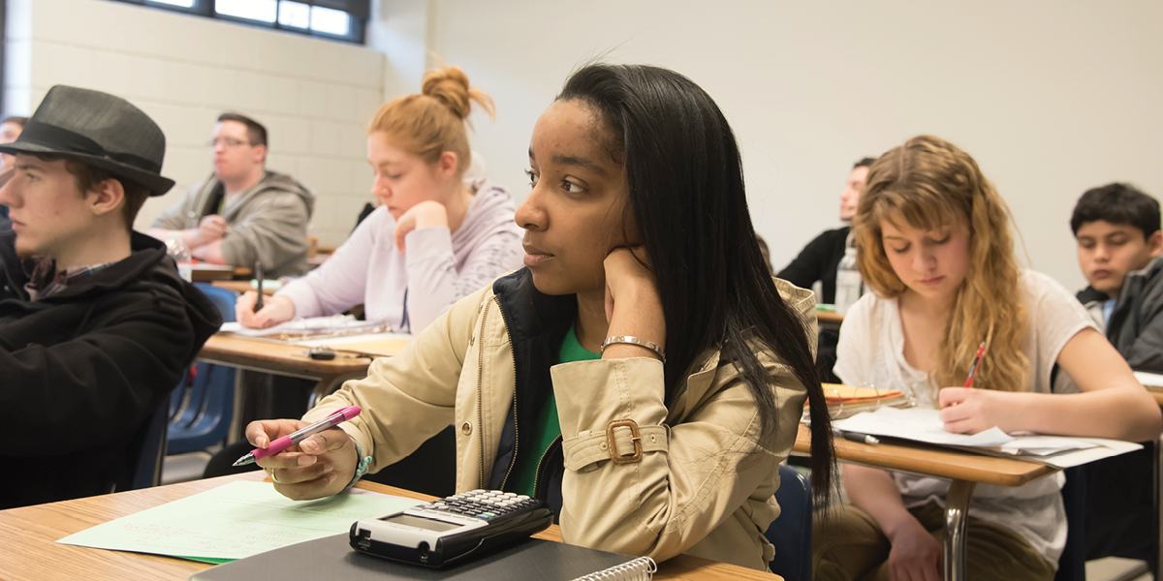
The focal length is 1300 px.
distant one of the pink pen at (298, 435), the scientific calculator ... The pink pen
